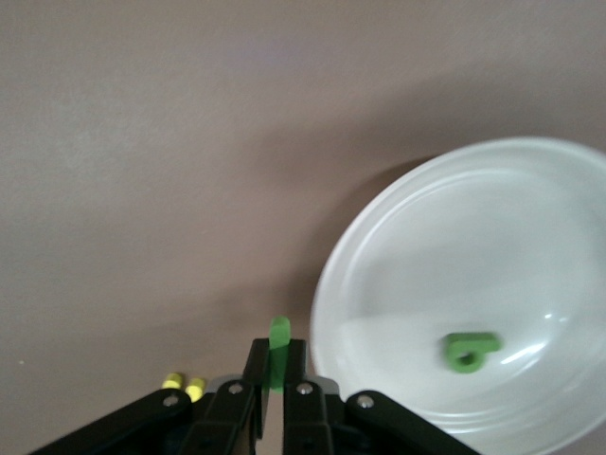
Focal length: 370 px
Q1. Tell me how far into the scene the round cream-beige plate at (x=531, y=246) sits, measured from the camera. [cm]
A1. Close to 21.0 cm.

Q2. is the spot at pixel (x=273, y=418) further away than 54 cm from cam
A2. nope

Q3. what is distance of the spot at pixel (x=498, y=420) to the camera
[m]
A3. About 0.234 m.

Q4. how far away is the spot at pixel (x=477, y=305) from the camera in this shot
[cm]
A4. Maybe 21.9 cm.

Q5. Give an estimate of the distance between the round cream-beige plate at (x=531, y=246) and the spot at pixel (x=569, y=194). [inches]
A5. About 1.3 in, straight-line.

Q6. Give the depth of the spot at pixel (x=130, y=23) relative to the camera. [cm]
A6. About 17.9 cm.

